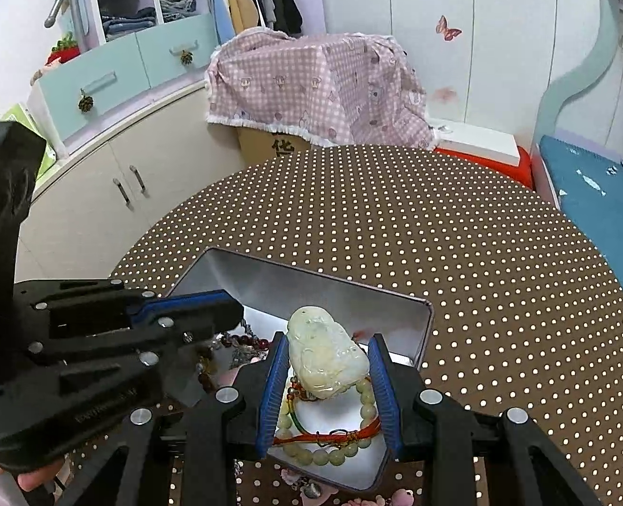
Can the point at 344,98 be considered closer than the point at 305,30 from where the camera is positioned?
Yes

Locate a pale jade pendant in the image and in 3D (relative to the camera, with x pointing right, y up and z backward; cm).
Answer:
(325, 352), at (0.5, -4.1, -11.5)

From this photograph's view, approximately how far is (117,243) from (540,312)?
1029 millimetres

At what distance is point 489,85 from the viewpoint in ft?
3.452

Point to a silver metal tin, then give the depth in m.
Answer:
(308, 281), 0.165 m

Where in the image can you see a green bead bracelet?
(338, 457)

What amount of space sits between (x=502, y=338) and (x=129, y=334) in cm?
22.9

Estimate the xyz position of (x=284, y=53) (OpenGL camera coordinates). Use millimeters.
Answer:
(-95, 631, -771)

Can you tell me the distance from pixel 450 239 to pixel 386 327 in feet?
0.466

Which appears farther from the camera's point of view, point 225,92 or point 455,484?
point 225,92

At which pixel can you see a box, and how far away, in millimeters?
(259, 146), 1110 millimeters

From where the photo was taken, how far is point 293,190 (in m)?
0.352

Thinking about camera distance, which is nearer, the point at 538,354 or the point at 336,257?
the point at 538,354

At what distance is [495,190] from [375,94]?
3.092 feet

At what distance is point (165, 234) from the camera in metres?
0.331

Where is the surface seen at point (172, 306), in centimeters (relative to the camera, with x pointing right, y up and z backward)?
(-6.9, -2.6, -13.2)

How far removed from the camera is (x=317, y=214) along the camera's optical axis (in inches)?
12.18

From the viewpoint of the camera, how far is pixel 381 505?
113 mm

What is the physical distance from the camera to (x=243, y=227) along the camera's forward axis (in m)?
0.314

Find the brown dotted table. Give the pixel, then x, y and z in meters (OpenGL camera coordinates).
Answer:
(470, 253), at (0.145, 0.001, -0.240)

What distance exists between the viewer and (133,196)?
813 millimetres

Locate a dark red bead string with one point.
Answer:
(245,339)

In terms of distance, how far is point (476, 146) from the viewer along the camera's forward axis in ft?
3.483
